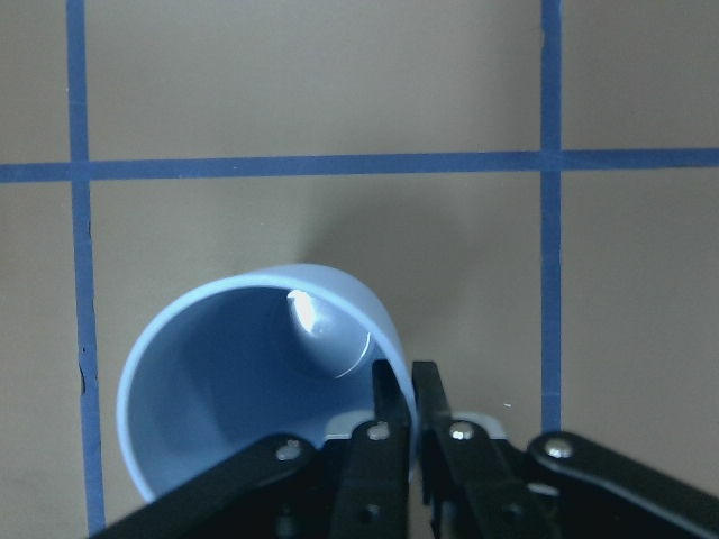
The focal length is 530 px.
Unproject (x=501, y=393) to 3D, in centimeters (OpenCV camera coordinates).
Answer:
(6.7, 6.4, 26.7)

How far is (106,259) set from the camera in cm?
27.2

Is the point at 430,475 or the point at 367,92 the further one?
the point at 367,92

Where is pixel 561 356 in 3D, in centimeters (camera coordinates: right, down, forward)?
(9.7, 4.5, 26.4)

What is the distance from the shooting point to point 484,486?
0.300 feet

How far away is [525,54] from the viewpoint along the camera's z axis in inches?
10.09

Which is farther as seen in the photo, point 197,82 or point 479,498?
point 197,82

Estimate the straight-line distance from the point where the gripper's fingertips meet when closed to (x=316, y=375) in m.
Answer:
0.096

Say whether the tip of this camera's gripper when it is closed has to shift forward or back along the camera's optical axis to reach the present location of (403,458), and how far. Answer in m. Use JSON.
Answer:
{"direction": "back", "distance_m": 0.053}

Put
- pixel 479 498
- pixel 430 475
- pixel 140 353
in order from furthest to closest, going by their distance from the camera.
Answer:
1. pixel 140 353
2. pixel 430 475
3. pixel 479 498

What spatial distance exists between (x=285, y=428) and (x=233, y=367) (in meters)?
0.031

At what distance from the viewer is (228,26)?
26.2cm

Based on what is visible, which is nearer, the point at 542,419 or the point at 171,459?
the point at 171,459

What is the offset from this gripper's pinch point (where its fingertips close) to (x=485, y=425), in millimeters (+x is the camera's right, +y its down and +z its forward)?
(16, -2, -36)

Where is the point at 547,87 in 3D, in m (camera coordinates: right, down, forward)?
(0.087, -0.088, 0.257)

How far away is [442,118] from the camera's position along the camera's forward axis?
0.260 meters

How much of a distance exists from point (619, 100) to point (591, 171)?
1.44 inches

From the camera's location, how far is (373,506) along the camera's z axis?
8.7cm

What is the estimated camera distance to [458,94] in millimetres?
259

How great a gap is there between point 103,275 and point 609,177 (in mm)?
261

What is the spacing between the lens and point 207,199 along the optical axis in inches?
10.54

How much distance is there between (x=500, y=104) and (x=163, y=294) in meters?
0.196

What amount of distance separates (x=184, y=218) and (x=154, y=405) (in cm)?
13.2

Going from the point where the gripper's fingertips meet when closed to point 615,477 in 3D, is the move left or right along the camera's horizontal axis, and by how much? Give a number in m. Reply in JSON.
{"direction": "right", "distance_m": 0.034}

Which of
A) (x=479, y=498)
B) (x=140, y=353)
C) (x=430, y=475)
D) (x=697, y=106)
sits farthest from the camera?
(x=697, y=106)

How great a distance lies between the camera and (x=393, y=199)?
0.263 metres

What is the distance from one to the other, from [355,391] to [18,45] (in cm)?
24.5
